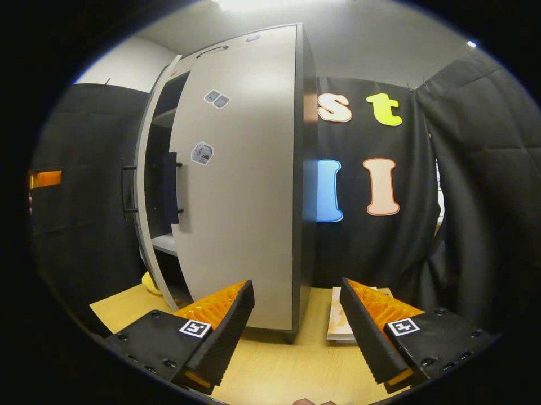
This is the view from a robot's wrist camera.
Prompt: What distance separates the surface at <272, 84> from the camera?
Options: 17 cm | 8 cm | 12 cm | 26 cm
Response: 26 cm

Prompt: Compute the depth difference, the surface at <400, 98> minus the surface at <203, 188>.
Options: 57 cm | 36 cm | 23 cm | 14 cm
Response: 36 cm

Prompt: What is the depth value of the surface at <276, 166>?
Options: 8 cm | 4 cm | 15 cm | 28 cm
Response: 28 cm

